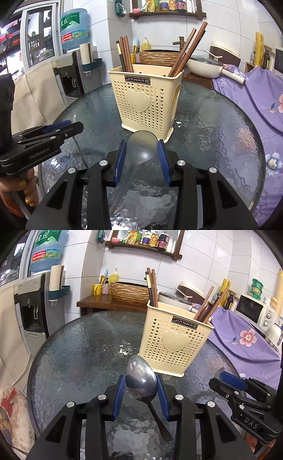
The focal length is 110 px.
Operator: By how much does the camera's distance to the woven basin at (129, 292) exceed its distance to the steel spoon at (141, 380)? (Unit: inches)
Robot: 21.3 inches
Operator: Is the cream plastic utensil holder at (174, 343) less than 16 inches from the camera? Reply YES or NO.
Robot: YES
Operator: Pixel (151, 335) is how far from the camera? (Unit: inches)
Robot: 8.3 inches
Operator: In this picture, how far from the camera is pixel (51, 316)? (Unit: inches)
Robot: 21.6 inches
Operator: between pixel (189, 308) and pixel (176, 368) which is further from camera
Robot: pixel (189, 308)
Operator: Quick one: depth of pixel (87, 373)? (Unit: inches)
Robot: 8.9 inches
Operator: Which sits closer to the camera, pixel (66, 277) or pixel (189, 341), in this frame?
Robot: pixel (189, 341)
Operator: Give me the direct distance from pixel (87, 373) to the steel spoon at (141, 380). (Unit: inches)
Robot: 6.6 inches
